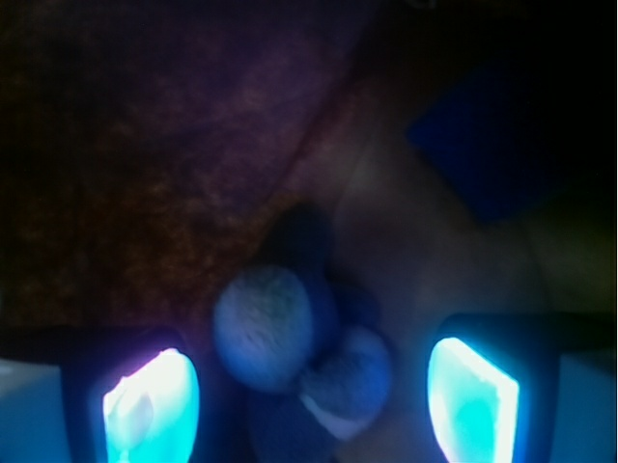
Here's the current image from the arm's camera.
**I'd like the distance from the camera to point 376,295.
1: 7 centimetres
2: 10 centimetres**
2

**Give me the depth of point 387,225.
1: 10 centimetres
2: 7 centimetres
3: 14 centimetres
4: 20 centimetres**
1

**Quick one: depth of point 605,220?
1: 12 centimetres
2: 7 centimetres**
2

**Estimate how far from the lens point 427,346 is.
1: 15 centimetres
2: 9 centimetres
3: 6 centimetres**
2

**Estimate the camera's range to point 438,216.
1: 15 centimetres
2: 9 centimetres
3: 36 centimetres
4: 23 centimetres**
2

